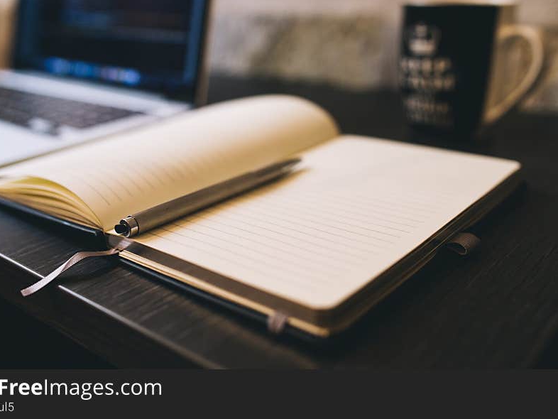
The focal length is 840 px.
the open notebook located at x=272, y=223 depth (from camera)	16 inches
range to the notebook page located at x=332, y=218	16 inches
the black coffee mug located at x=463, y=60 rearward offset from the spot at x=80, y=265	6 inches
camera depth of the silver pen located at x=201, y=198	17 inches
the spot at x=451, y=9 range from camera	21 inches
